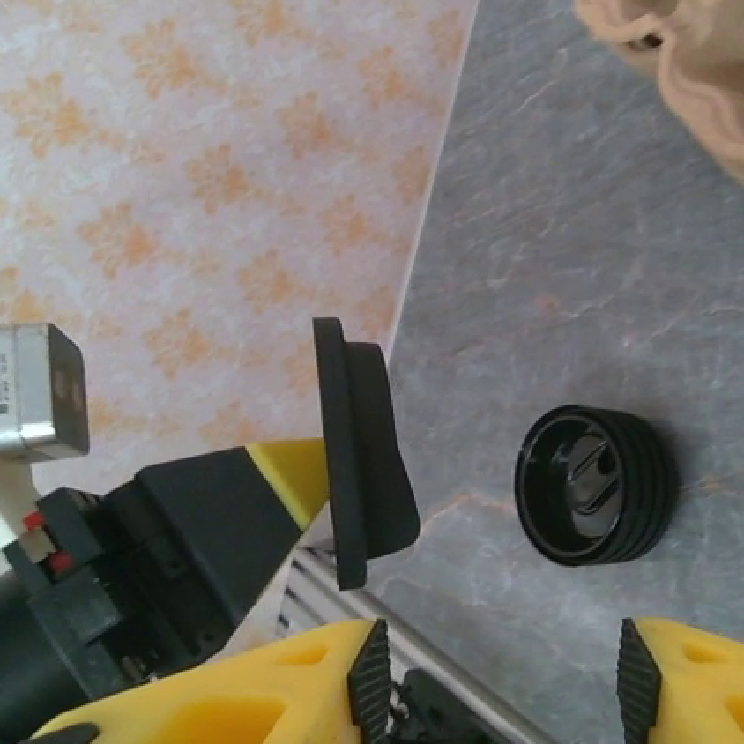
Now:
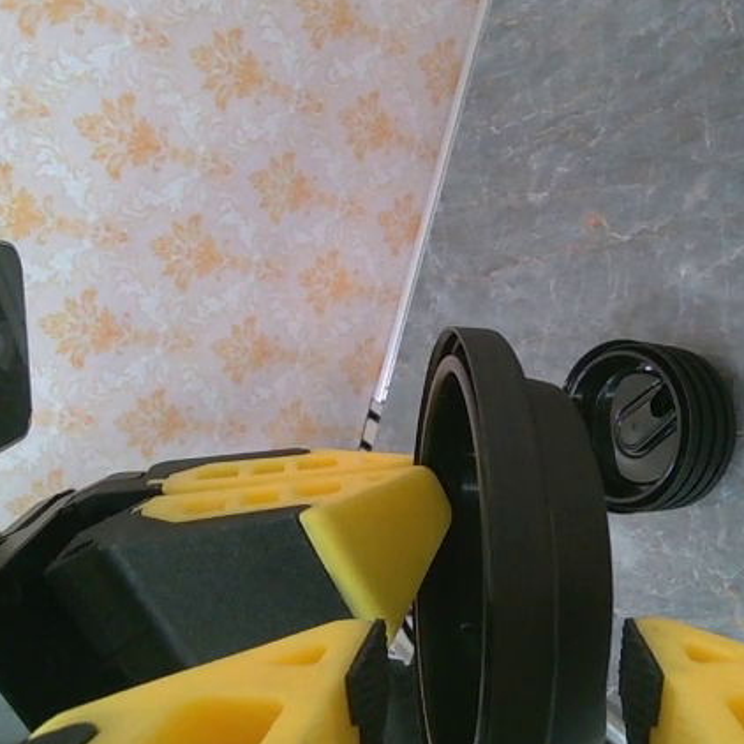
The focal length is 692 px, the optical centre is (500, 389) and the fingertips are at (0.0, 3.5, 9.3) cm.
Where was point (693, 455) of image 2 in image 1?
[635, 507]
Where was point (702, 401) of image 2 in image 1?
[641, 456]
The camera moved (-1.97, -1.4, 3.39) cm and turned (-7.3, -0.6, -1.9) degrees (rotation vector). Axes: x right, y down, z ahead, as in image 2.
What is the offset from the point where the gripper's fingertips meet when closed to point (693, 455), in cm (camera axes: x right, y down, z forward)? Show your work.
Same point in image 1: (635, 507)
Lens distortion: small
Corrected for the turn = (635, 507) rotated by (7.3, 0.6, 1.9) degrees = (638, 422)
Parallax in x = 638 - 693 = -55 px
Pixels from centre = 638 - 500 = 138 px
Depth = (focal length * move right - pixels from centre * move ahead) / parallax = (692 * (-1.97) - 138 * 3.39) / (-55) = (-1363.24 - 467.82) / (-55) = -1831.06 / (-55) = 33.3 cm
Right of the camera = (x - centre x) * depth / focal length = (693 - 500) * 33.3 / 692 = 9.3 cm
Down from the camera = (y - centre y) * depth / focal length = (455 - 389) * 33.3 / 692 = 3.2 cm
From the fingertips = (right, down, depth) - fingertips = (9.3, 3.2, 33.3) - (0.0, 3.5, 9.3) = (9.3, -0.3, 24.0) cm
Between the fingers? no
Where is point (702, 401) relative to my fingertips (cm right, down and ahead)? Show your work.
Same point in image 1: (641, 456)
Lens distortion: small
Corrected for the turn = (641, 456) rotated by (7.3, 0.6, 1.9) degrees = (647, 372)
Parallax in x = 647 - 702 = -55 px
Pixels from centre = 647 - 500 = 147 px
Depth = (focal length * move right - pixels from centre * move ahead) / parallax = (692 * (-1.97) - 147 * 3.39) / (-55) = (-1363.24 - 498.33) / (-55) = -1861.57 / (-55) = 33.8 cm
Right of the camera = (x - centre x) * depth / focal length = (702 - 500) * 33.8 / 692 = 9.9 cm
Down from the camera = (y - centre y) * depth / focal length = (401 - 389) * 33.8 / 692 = 0.6 cm
From the fingertips = (right, down, depth) - fingertips = (9.9, 0.6, 33.8) - (0.0, 3.5, 9.3) = (9.9, -2.9, 24.5) cm
Between the fingers? no
